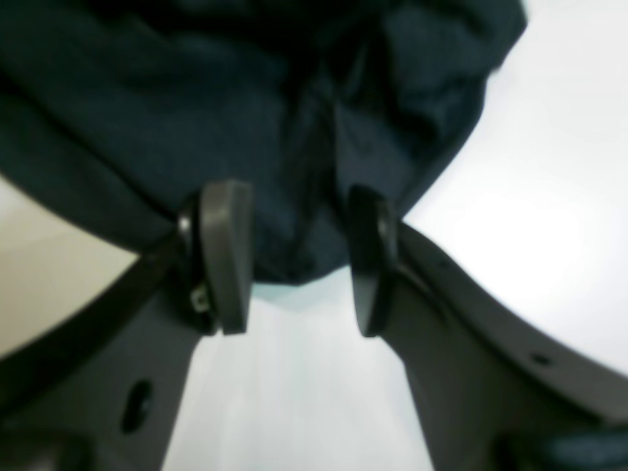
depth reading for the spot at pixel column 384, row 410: 6.4 in
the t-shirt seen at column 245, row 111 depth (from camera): 6.2 in
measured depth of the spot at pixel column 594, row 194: 7.3 in
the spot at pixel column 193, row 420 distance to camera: 5.8 in
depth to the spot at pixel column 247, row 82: 6.4 in
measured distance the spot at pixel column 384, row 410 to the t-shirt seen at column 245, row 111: 5.8 in
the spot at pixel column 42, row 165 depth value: 5.3 in
